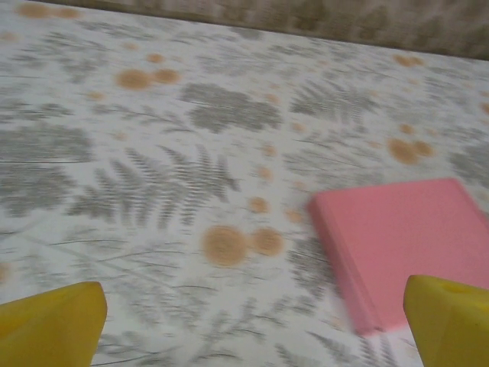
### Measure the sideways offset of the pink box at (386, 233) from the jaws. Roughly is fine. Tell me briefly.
Roughly 5 inches to the right.

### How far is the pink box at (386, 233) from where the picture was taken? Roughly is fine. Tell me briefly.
Roughly 11 inches.

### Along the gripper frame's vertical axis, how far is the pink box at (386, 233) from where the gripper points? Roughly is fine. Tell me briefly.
Move 4 inches down.

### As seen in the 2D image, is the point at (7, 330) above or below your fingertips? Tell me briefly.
In the 2D image, the point at (7, 330) is below the fingertips.

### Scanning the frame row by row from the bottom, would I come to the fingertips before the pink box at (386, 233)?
Yes.

